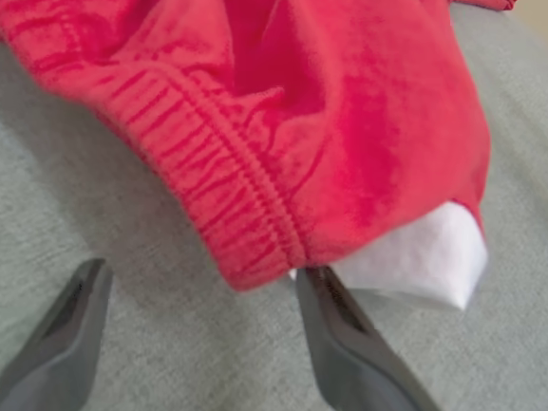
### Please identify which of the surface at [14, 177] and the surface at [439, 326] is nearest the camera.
the surface at [14, 177]

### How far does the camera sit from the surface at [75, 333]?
~7.6cm

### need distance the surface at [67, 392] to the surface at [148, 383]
~2.9cm

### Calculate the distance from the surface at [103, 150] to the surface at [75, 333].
~6.4cm

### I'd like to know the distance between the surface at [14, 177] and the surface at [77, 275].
~3.6cm

